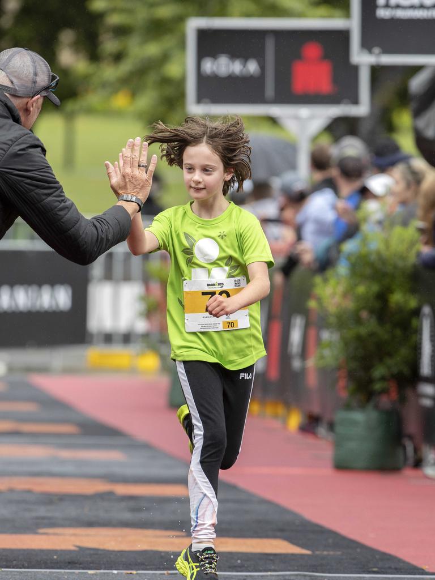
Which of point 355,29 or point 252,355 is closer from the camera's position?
point 252,355

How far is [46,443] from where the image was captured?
72.1 feet

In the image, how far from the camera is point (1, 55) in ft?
33.2

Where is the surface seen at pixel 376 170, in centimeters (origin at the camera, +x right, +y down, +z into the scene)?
(152, -114, 2472)

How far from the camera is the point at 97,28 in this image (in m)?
79.9

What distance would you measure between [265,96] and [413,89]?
8489 millimetres

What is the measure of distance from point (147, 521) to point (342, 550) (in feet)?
5.70

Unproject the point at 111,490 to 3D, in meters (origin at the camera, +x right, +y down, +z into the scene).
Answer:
(-0.67, 1.27, 16.52)

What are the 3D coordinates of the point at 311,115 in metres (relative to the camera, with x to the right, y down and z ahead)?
(1.02, -1.89, 28.14)

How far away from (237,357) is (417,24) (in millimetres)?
6967

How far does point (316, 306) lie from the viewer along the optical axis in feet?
65.8

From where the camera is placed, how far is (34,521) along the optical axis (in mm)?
13805

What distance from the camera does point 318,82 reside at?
1064 inches

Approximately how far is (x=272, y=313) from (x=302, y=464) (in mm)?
7272

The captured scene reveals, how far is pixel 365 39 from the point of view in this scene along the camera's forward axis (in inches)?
683

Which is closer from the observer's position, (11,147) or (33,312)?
(11,147)

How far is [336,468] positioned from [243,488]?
7.95 feet

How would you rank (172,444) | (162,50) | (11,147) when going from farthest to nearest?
(162,50)
(172,444)
(11,147)

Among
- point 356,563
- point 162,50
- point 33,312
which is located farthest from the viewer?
point 162,50

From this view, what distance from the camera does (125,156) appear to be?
1031 cm

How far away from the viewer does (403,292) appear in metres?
19.1

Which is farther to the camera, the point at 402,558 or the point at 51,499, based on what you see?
the point at 51,499

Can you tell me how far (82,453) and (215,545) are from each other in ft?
26.3
